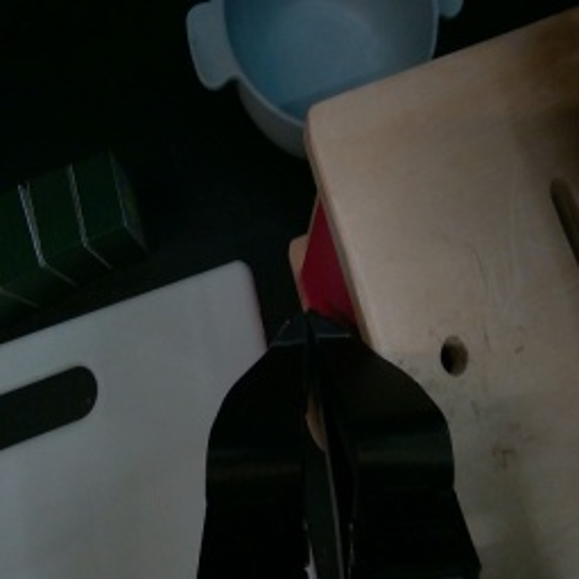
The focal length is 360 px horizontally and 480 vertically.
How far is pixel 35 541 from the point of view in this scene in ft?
0.630

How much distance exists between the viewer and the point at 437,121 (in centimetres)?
11.0

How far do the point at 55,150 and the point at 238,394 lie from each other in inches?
8.79

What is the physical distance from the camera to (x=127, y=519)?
0.197 metres

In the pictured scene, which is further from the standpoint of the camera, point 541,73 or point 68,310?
point 68,310

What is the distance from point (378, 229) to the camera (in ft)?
0.339

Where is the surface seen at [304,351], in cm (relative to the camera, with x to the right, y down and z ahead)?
(0.5, 1.4, 10.9)

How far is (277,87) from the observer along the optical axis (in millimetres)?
237

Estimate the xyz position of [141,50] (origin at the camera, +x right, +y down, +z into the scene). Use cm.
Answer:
(-10.4, -12.8, 25.0)

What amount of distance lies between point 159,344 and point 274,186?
0.106 metres

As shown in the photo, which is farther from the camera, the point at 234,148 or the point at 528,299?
the point at 234,148

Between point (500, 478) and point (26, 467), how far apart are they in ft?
0.764

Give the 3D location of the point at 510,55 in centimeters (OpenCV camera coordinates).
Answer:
(7.3, -5.8, 11.5)

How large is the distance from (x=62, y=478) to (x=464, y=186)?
0.228m

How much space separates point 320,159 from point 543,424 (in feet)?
0.280

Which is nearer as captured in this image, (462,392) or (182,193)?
(462,392)

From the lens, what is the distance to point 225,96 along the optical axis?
0.811ft

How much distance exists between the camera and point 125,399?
20.8 centimetres

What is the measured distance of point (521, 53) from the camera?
11.6 centimetres

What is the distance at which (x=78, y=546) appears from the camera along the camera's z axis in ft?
0.632

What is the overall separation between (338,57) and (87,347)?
22.0 cm
